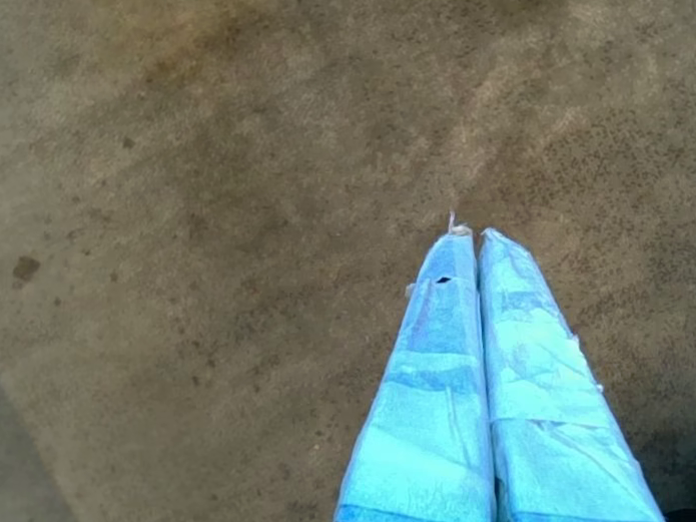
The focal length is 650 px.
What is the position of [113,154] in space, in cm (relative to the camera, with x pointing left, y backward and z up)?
(19.3, -56.4, 8.8)

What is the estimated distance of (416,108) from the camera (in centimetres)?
53.8

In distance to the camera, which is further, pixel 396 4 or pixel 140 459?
pixel 140 459

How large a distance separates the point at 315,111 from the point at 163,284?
0.194 meters

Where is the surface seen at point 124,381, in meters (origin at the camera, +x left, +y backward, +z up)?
(0.191, -0.577, -0.104)

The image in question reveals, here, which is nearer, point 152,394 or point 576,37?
point 576,37

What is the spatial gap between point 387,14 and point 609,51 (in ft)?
0.607

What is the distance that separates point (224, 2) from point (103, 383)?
1.103 feet

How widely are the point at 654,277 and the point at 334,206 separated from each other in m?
0.277

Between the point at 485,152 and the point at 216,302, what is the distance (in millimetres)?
259

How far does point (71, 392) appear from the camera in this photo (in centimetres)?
58.2

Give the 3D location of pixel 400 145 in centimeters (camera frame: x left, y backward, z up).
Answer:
(-4.4, -54.1, 9.5)

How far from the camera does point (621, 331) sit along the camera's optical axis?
1.746ft

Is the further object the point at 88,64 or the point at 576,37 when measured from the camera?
the point at 88,64

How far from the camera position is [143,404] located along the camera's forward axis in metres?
0.576

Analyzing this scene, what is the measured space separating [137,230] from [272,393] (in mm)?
178

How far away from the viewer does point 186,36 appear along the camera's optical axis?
552mm

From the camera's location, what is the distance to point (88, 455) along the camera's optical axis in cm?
58.4

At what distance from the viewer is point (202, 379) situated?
1.869ft

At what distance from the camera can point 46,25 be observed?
563 mm

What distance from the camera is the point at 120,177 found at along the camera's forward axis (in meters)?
0.565
